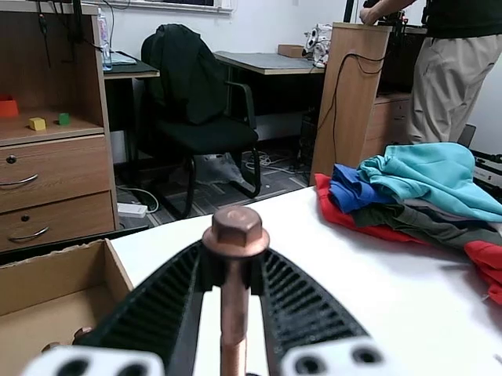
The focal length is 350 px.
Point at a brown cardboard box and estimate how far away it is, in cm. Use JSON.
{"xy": [58, 293], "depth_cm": 33.4}
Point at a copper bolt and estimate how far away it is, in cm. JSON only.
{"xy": [236, 236], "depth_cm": 11.2}
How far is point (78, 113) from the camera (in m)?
1.177
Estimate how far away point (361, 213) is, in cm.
46.9
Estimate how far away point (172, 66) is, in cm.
174.5
